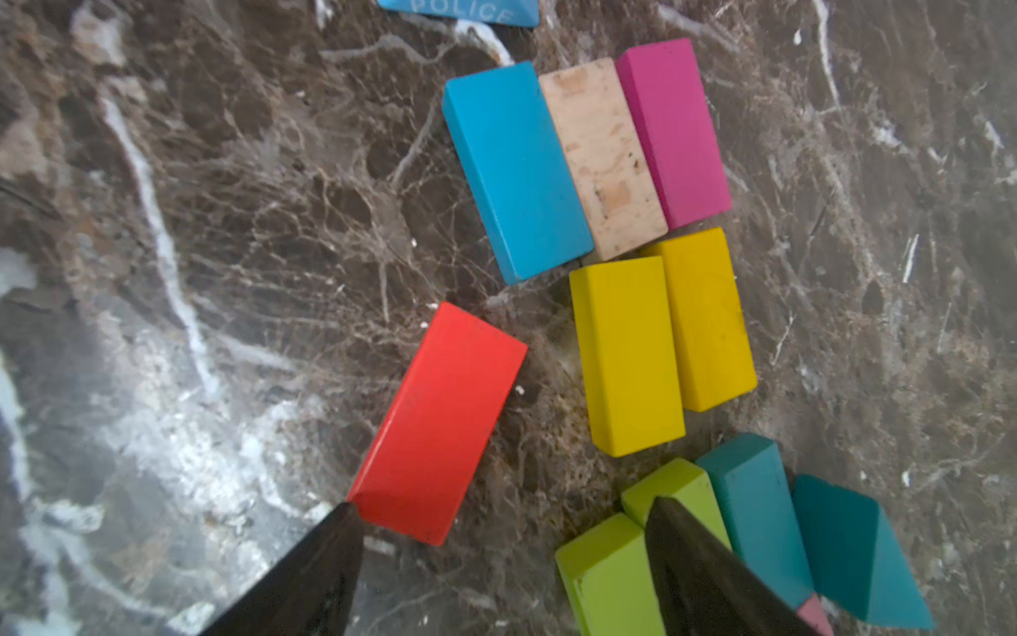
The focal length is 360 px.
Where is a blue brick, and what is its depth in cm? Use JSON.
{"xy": [496, 109], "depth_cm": 11.0}
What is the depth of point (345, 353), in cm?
11.0
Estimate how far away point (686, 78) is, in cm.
12.9
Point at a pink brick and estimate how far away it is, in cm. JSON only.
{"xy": [658, 71], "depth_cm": 12.6}
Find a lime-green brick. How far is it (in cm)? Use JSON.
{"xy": [601, 562], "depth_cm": 11.6}
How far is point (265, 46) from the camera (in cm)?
10.6
